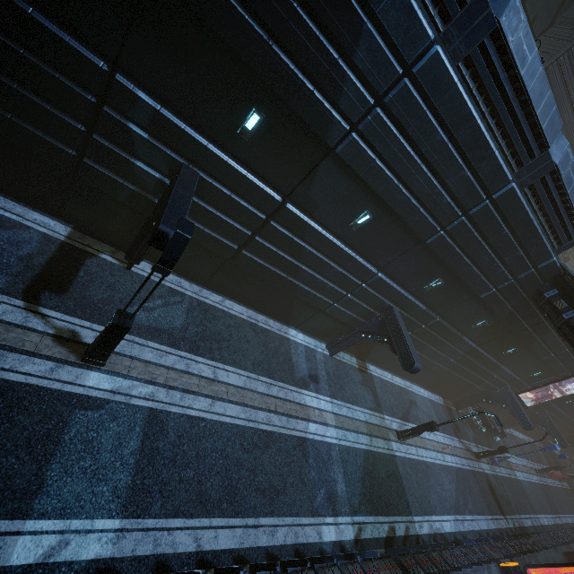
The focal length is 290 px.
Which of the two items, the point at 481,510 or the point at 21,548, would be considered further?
the point at 481,510

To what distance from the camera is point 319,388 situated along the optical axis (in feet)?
50.4

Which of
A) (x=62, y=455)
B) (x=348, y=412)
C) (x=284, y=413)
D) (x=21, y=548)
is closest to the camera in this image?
(x=21, y=548)

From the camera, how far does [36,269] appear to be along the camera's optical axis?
9.16m

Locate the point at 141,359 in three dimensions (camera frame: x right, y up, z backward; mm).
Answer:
(-5011, -2482, -9867)

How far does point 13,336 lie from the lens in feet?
25.7

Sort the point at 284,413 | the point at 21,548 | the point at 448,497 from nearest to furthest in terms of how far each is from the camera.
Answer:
the point at 21,548 < the point at 284,413 < the point at 448,497

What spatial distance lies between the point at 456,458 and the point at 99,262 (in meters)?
26.5

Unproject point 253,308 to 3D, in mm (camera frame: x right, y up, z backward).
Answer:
(-1799, -1127, -15352)

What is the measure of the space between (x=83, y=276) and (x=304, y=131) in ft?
29.5

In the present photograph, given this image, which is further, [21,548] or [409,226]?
[409,226]

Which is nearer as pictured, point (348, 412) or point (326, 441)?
point (326, 441)

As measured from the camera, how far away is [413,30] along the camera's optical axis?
7234mm

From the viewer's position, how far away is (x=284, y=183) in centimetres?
1022

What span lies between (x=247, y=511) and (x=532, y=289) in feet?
56.6

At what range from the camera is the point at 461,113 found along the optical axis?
8.74 metres

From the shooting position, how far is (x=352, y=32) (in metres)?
7.19

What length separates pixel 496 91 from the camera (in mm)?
8773

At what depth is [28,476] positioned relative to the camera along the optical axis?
662cm

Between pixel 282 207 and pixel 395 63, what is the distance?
5.28 meters

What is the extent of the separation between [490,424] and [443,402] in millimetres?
5068

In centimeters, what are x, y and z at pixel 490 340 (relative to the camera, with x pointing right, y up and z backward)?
(1387, -364, -1959)

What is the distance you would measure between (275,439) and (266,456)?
0.79 metres
